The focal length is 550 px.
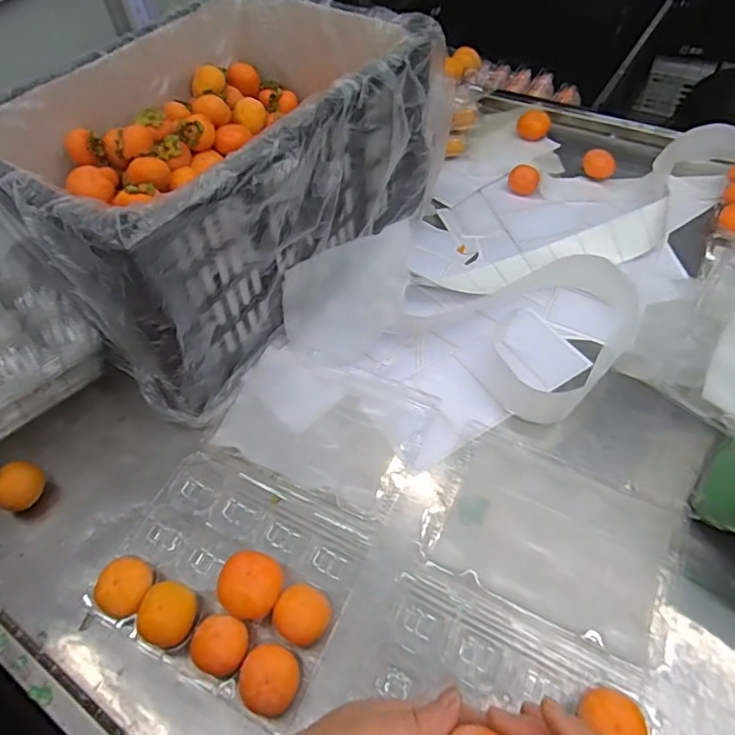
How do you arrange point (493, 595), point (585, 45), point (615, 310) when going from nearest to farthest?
point (493, 595), point (615, 310), point (585, 45)

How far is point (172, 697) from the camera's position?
488 millimetres

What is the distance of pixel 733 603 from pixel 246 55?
918 millimetres

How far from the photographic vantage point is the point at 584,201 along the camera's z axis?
85.8cm

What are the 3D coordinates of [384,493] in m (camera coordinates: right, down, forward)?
(0.017, 0.132, 0.593)

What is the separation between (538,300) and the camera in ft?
2.445

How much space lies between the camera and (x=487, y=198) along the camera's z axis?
878 millimetres

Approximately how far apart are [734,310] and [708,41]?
59.71 inches

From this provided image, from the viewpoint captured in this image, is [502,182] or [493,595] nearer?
[493,595]

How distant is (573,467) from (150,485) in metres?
0.457

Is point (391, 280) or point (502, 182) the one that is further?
point (502, 182)

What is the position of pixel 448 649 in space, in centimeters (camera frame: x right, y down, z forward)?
(6.9, 24.3, 50.1)

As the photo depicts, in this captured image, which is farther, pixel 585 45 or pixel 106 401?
pixel 585 45

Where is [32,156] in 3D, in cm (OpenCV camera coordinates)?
(-40.5, -25.5, 62.1)

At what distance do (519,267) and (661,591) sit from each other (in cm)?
43.2

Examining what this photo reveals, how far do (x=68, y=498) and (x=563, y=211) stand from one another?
78.1cm

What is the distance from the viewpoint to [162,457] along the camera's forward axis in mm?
620

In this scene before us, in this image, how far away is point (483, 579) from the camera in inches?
21.08

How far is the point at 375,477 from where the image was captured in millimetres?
605

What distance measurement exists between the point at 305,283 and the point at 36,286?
31.5 cm

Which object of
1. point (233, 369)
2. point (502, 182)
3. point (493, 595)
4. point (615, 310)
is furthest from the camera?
point (502, 182)

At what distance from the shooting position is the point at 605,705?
0.447 meters

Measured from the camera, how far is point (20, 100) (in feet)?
1.960
